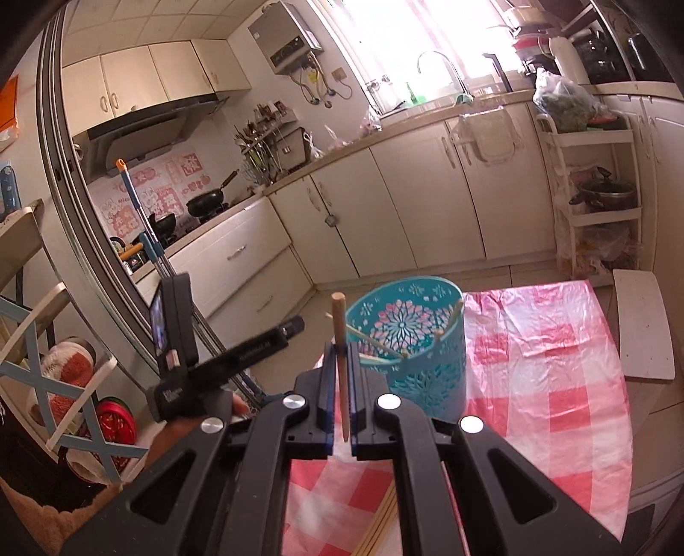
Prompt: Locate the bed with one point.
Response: This photo doesn't show any bed.

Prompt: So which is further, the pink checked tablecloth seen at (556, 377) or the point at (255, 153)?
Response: the point at (255, 153)

